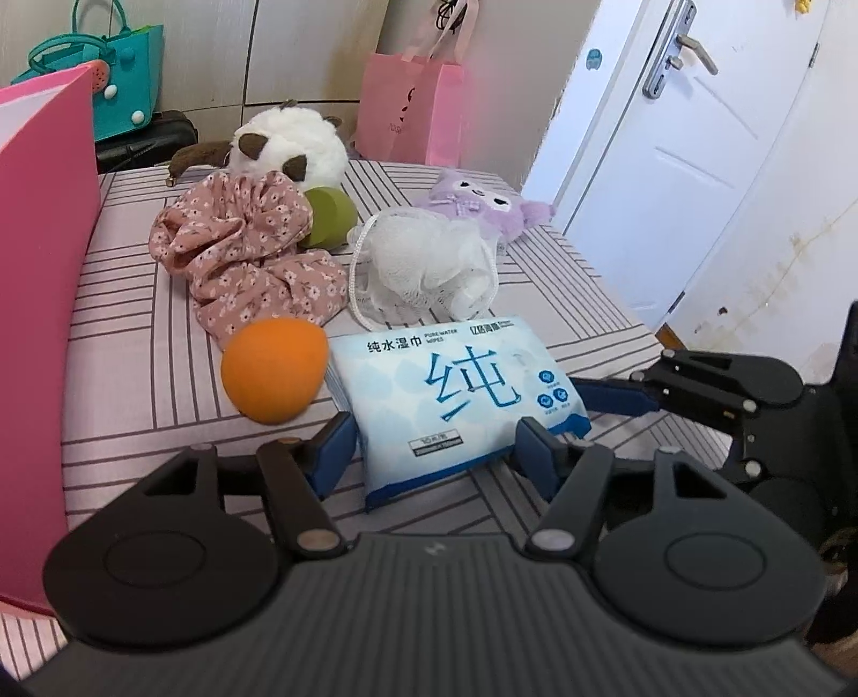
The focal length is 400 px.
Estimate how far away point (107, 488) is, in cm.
10.9
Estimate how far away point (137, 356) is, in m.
0.153
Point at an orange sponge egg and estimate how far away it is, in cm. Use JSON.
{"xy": [272, 366], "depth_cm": 14.0}
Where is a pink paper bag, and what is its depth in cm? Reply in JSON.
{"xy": [412, 95], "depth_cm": 68.7}
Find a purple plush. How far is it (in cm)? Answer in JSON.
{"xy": [457, 197], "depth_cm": 28.2}
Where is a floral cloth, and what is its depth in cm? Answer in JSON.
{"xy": [230, 236], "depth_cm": 16.9}
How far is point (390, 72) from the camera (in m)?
0.725
